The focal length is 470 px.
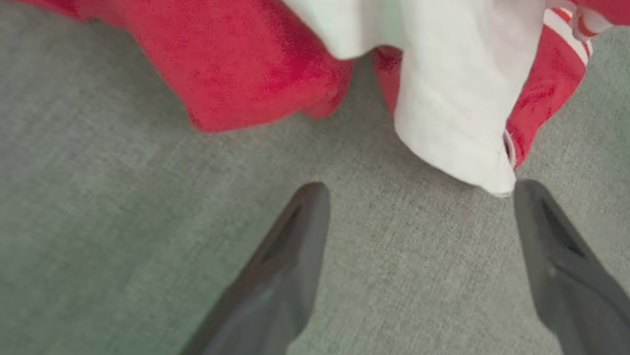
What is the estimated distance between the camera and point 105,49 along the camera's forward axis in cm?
14.7

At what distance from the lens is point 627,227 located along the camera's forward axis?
218 millimetres

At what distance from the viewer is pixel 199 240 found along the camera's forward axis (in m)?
0.14

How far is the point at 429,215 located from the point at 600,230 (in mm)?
107

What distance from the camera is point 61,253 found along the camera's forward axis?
0.443 ft

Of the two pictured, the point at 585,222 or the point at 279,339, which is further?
the point at 585,222

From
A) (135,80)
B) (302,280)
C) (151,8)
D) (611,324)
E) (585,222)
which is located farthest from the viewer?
(585,222)

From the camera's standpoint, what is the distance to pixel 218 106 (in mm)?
127

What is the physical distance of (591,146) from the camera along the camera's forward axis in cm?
21.8

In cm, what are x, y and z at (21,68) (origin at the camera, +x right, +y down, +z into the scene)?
(-7.6, -2.9, 14.0)

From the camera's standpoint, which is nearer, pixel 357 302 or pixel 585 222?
pixel 357 302

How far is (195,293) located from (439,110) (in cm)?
8.5

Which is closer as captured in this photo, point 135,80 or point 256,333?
point 256,333

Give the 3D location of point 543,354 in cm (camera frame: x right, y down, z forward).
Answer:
(9.5, 7.6, 18.5)

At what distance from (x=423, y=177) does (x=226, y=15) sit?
0.09 m

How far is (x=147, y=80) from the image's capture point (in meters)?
0.15

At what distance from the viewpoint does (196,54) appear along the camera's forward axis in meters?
0.12

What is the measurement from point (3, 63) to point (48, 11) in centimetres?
1.8

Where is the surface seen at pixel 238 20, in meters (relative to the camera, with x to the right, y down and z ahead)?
(-0.018, -0.038, 0.119)

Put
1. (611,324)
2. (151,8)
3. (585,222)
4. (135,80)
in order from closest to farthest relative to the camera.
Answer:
(611,324) → (151,8) → (135,80) → (585,222)

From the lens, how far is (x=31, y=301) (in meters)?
0.13

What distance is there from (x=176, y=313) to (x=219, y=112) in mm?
56

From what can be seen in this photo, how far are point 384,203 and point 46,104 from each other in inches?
4.01
